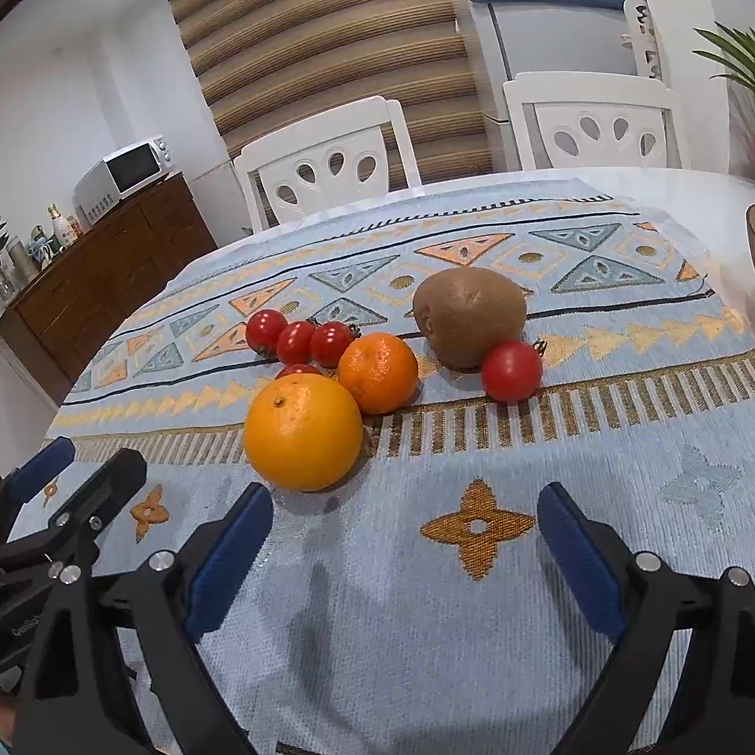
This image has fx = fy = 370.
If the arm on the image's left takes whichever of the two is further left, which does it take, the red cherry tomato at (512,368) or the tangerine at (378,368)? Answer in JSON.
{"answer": "the tangerine"}

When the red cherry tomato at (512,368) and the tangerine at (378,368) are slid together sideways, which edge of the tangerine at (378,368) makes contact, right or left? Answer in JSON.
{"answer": "right"}

